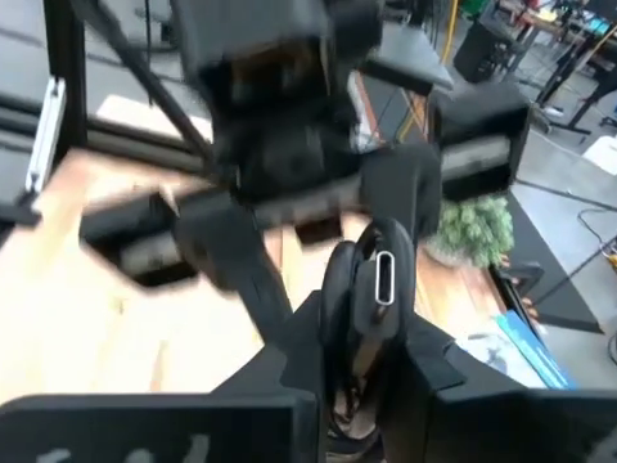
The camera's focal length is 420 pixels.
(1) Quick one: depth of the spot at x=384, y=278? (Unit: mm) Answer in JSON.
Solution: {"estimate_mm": 78}
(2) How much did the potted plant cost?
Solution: Can't tell from the photo.
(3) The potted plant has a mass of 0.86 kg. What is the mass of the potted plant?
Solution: 0.86 kg
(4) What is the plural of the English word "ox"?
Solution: Oxen
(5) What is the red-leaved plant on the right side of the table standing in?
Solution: The plant's leaves are green, not red, and it seems to be in a pale pot.
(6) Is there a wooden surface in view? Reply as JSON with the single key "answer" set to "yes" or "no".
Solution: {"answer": "yes"}
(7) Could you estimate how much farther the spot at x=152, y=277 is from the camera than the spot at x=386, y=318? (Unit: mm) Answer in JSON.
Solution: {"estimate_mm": 116}
